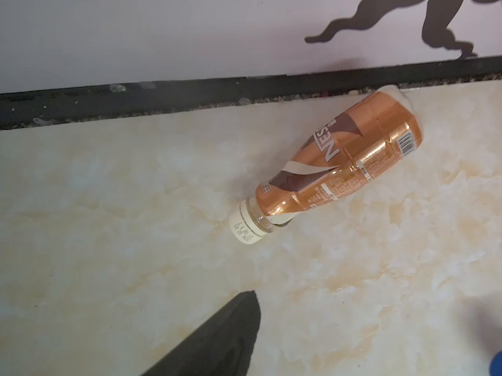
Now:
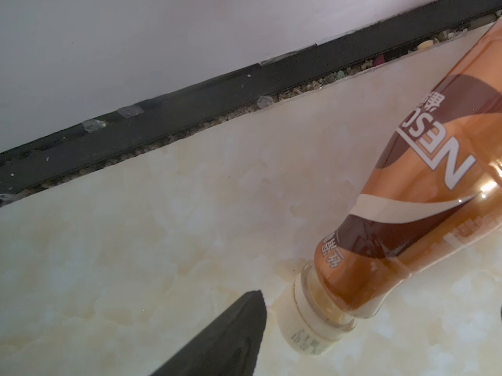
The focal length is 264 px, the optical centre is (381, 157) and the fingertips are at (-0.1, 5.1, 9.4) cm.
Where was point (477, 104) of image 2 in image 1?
[351, 129]
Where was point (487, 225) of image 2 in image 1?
[344, 186]
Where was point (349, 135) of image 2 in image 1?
[292, 132]
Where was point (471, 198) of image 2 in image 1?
[335, 168]
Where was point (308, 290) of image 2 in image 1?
[249, 207]
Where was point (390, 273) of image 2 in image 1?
[295, 204]
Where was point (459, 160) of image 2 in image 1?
[333, 149]
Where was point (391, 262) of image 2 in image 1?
[295, 196]
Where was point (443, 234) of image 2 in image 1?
[321, 183]
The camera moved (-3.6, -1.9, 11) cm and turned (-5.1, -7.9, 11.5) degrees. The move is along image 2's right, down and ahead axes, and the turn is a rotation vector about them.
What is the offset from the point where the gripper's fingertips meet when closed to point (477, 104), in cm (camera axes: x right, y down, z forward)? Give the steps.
In image 1: (351, 129)
Lens distortion: small
With the camera's turn undone = (351, 129) rotated by (5.1, 7.9, -11.5) degrees = (380, 108)
Parallax in x = 380 - 477 = -97 px
Pixels from centre = 380 - 381 = -1 px
Depth = (focal length * move right - pixels from centre * move ahead) / parallax = (264 * (-3.6) - (-1) * 11) / (-97) = (-950.4 - (-11)) / (-97) = -939.4 / (-97) = 9.7 cm
Right of the camera = (x - centre x) * depth / focal length = (477 - 381) * 9.7 / 264 = 3.5 cm
Down from the camera = (y - centre y) * depth / focal length = (104 - 157) * 9.7 / 264 = -1.9 cm
Offset = (right, down, depth) - fingertips = (3.5, -1.9, 9.7) - (-0.1, 5.1, 9.4) = (3.6, -7.0, 0.3) cm
Would closing now pinch that exact spot? no
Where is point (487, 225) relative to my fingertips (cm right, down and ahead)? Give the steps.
In image 1: (344, 186)
Lens distortion: small
With the camera's turn undone = (344, 186) rotated by (5.1, 7.9, -11.5) degrees = (385, 165)
Parallax in x = 385 - 487 = -102 px
Pixels from centre = 385 - 381 = 4 px
Depth = (focal length * move right - pixels from centre * move ahead) / parallax = (264 * (-3.6) - 4 * 11) / (-102) = (-950.4 - 44) / (-102) = -994.4 / (-102) = 9.7 cm
Right of the camera = (x - centre x) * depth / focal length = (487 - 381) * 9.7 / 264 = 3.9 cm
Down from the camera = (y - centre y) * depth / focal length = (225 - 157) * 9.7 / 264 = 2.5 cm
Offset = (right, down, depth) - fingertips = (3.9, 2.5, 9.7) - (-0.1, 5.1, 9.4) = (4.0, -2.6, 0.3) cm
Would closing now pinch that exact spot? no
